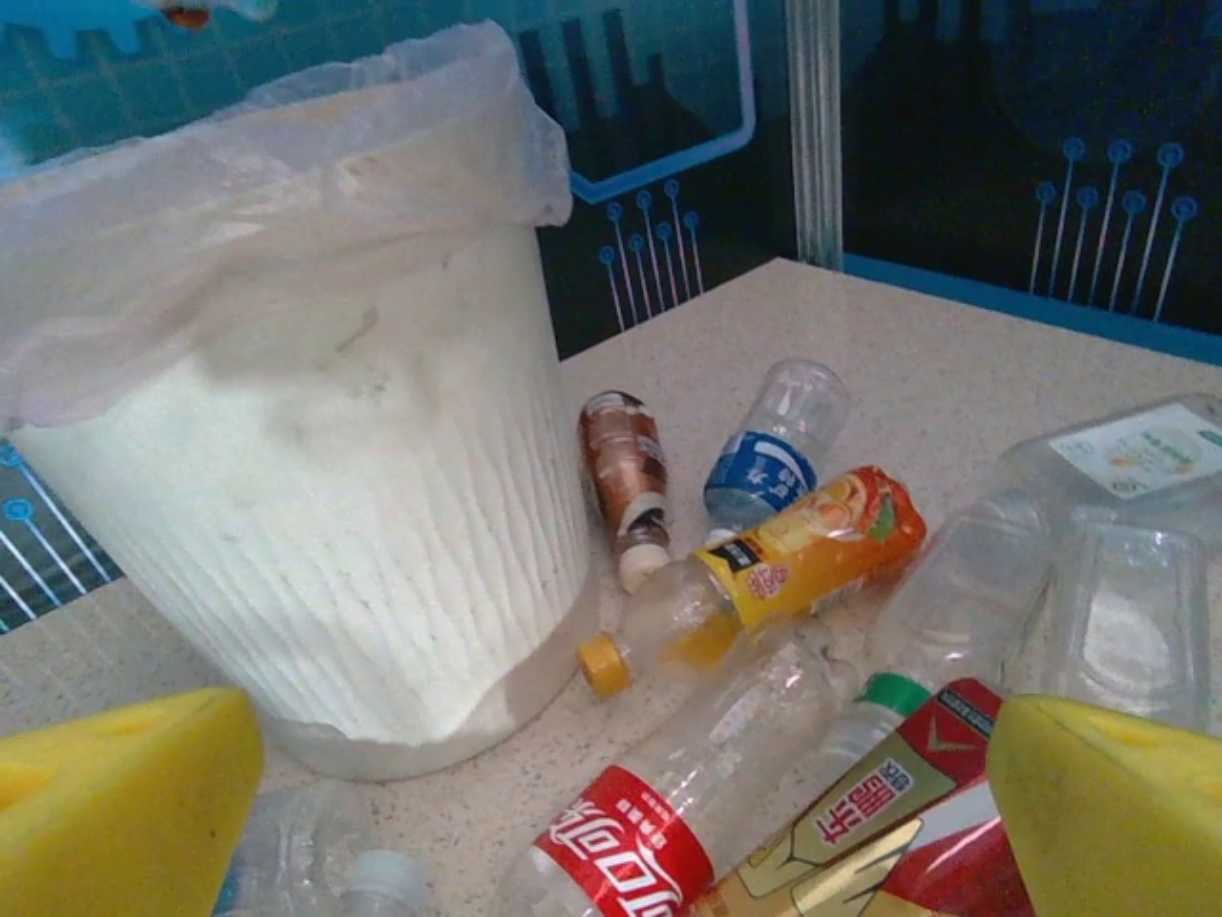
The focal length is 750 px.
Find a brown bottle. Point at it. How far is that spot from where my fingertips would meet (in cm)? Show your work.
Where the fingertips would meet: pixel (620, 730), depth ≈ 9.3 cm
Brown bottle: pixel (627, 465), depth ≈ 50.0 cm
Forward = object depth - fingertip depth = 50.0 - 9.3 = 40.7 cm
Right of the fingertips ≈ 1.0 cm
Down from the fingertips ≈ -2.9 cm
Distance = √(forward² + right² + down²) = √(40.7² + 1.0² + (-2.9)²) = 40.8 cm
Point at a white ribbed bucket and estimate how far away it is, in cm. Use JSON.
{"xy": [325, 516], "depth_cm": 28.1}
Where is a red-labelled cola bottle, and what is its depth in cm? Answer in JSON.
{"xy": [640, 841], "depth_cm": 28.0}
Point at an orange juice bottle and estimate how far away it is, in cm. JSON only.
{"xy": [793, 558], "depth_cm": 39.5}
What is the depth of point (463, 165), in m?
0.255
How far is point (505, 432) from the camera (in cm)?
32.0
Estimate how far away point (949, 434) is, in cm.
54.4
